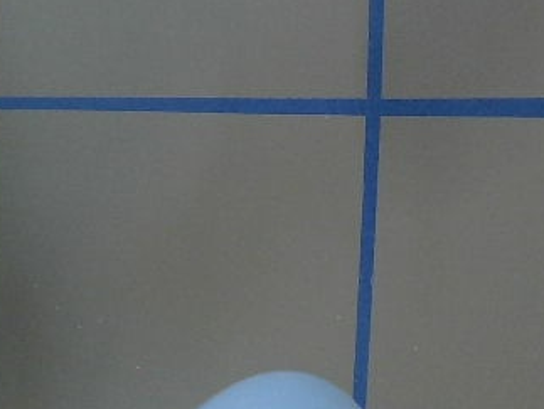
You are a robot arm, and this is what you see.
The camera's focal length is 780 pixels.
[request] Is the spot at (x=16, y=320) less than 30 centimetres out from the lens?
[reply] no
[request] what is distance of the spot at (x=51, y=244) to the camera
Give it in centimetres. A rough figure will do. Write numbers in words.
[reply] sixty-four centimetres
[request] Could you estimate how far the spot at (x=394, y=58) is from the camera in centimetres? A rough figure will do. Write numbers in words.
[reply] forty-four centimetres
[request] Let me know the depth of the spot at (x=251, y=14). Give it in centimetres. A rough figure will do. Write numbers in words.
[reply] fifty-one centimetres
